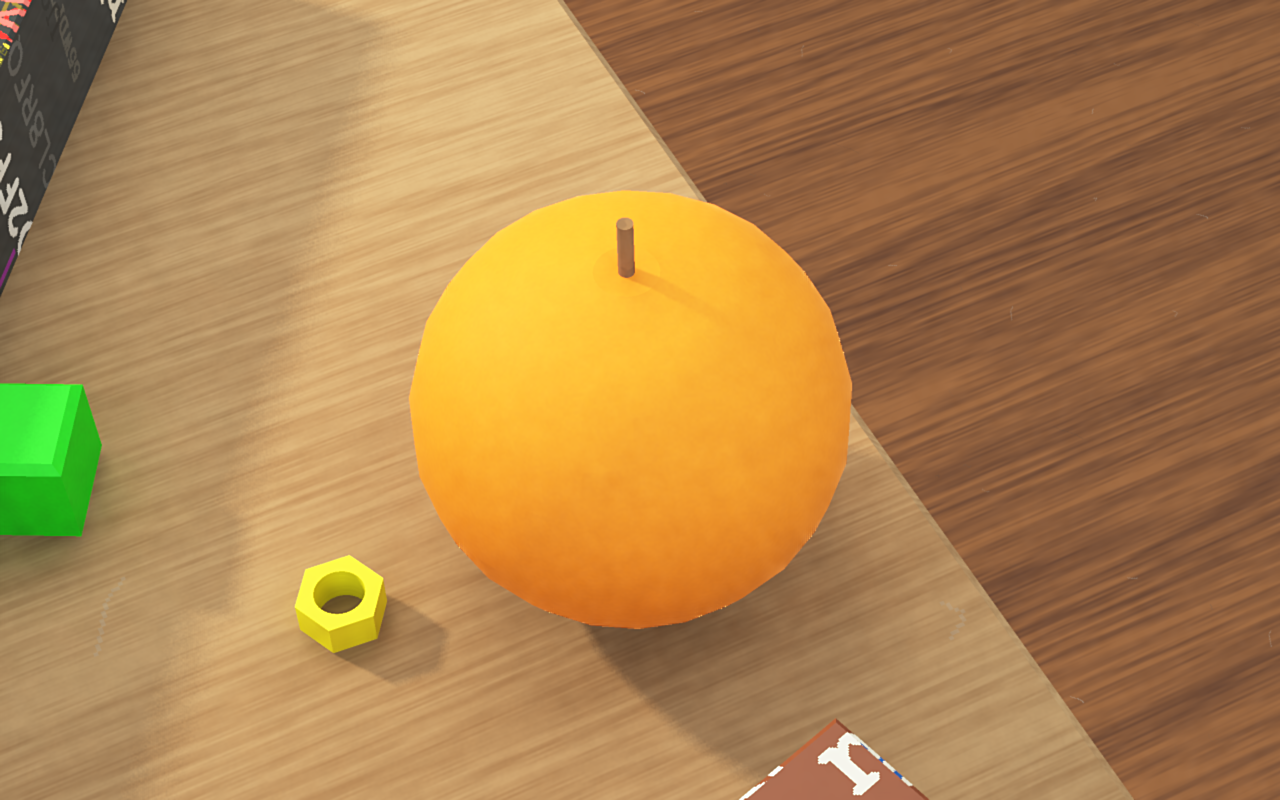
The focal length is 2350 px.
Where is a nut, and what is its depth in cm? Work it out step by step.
Position in the image: (335, 585)
Endpoints: (298, 618), (384, 589)
Size in pixels = √((384 − 298)² + (618 − 589)²) = 91 px
Actual size ≈ 1.4 cm
Distance from the camera = focal length × actual size ÷ size in pixels = 2350 × 1.4 ÷ 91 = 36.2 cm
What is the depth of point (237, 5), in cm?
47.7
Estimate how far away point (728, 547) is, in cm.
34.4
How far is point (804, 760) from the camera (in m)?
0.284
